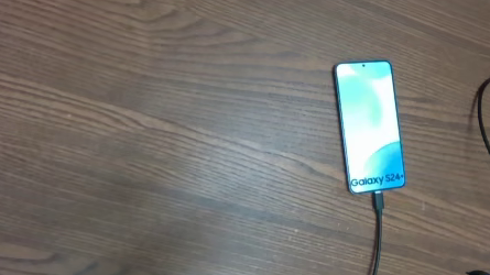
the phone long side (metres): 0.157
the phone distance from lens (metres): 0.429
